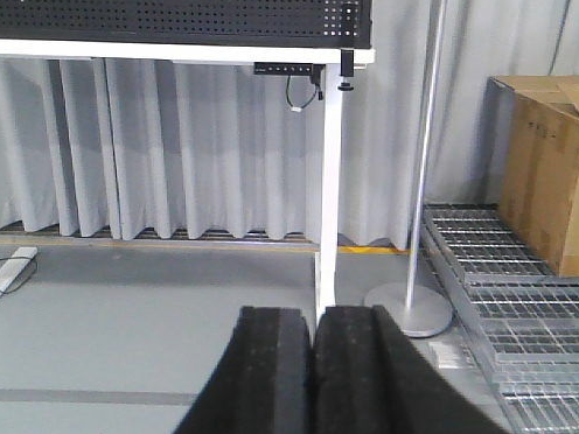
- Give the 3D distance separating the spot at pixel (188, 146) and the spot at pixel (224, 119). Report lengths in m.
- 0.16 m
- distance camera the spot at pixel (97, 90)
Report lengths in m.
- 1.97 m
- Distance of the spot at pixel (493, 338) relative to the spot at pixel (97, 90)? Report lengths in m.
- 1.47 m
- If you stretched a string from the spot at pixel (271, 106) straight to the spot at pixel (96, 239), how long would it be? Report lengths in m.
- 0.83 m
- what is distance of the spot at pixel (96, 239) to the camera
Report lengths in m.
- 2.21 m
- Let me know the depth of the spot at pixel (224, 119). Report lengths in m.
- 2.04 m
